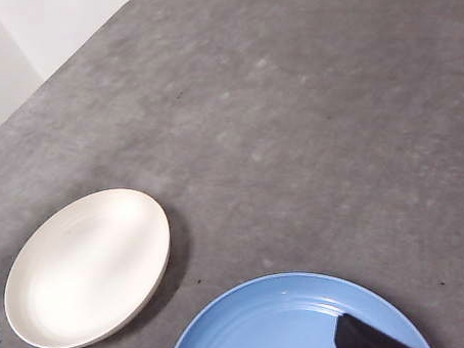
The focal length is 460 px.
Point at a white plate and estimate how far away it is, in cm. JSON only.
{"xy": [91, 266], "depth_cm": 51.1}
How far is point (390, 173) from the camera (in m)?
0.436
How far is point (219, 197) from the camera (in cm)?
50.7
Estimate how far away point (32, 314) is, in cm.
49.2
